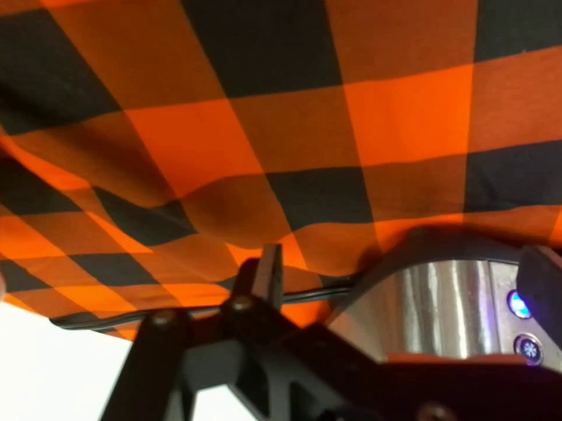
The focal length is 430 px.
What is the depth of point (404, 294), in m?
0.189
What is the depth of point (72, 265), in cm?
25.7
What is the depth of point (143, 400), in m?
0.083
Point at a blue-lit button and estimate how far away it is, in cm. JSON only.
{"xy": [519, 304], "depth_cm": 17.1}
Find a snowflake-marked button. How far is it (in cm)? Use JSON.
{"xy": [528, 350], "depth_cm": 16.4}
